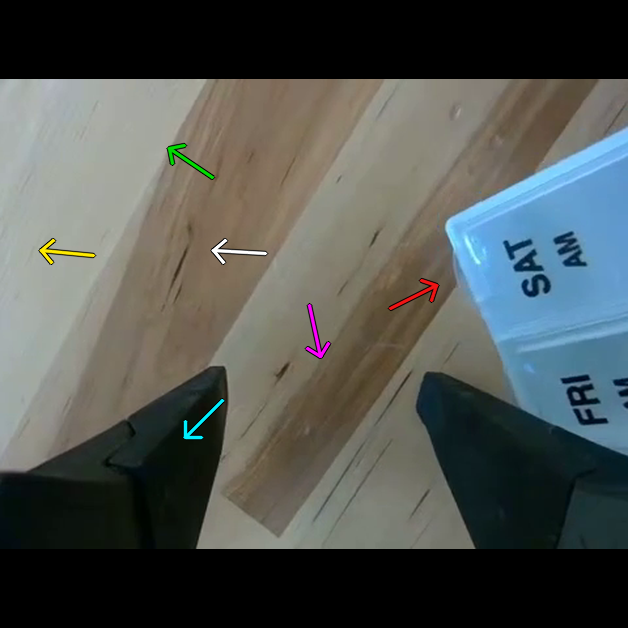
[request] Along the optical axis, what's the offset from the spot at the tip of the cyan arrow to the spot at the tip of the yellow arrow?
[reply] 59 mm
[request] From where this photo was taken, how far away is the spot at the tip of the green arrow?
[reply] 124 mm
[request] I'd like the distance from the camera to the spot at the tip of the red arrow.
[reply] 113 mm
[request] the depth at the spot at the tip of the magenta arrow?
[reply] 119 mm
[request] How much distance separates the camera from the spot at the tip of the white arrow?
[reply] 123 mm
